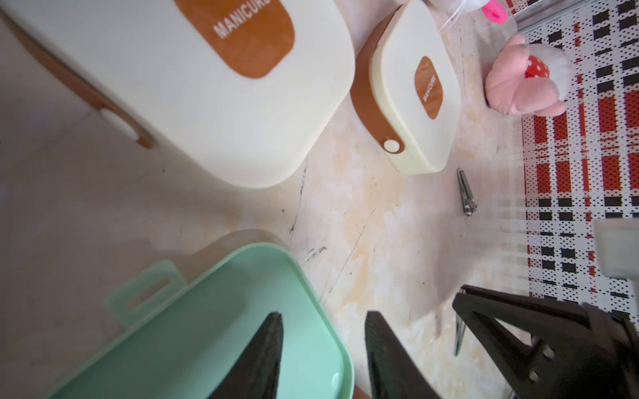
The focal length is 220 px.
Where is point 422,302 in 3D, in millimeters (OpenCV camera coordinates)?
(94, 92, 210)

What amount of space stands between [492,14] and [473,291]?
25.1 centimetres

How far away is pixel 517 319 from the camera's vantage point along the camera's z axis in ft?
0.561

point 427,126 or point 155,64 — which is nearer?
point 155,64

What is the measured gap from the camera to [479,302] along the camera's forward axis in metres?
0.194

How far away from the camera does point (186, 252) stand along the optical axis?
9.3cm

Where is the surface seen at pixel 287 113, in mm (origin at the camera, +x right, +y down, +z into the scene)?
(-14, -33, 94)

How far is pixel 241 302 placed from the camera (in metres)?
0.102

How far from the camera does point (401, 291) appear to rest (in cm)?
19.0

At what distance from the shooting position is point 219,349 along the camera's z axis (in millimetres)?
95

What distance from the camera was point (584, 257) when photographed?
48.8 cm

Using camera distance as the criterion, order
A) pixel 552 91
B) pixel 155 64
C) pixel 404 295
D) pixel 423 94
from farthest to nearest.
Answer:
pixel 552 91 > pixel 404 295 > pixel 423 94 > pixel 155 64

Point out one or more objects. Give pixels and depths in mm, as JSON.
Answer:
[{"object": "lid", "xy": [225, 328], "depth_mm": 97}]

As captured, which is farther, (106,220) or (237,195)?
(237,195)

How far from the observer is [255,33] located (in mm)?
86

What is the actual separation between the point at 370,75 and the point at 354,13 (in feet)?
0.189

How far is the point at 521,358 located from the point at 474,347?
13.9 cm

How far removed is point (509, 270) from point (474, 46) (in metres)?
0.360
